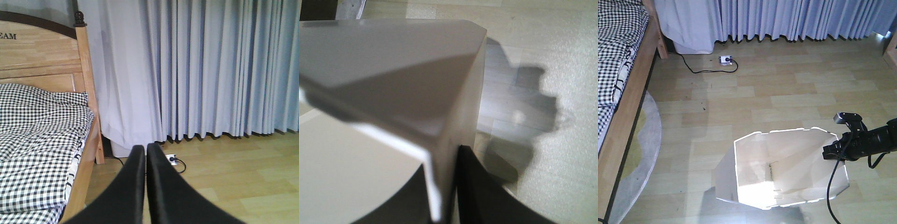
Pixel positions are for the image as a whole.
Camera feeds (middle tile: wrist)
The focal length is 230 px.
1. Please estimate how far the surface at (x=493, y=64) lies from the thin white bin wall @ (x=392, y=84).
29.5 inches
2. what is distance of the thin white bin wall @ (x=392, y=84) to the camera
3.4 inches
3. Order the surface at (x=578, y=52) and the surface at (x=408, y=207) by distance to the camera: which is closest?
the surface at (x=408, y=207)
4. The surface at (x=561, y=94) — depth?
28.6 inches
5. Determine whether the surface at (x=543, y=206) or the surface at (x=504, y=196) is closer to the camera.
the surface at (x=504, y=196)
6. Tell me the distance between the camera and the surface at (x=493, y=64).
31.7 inches
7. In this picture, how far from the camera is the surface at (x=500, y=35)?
31.4 inches
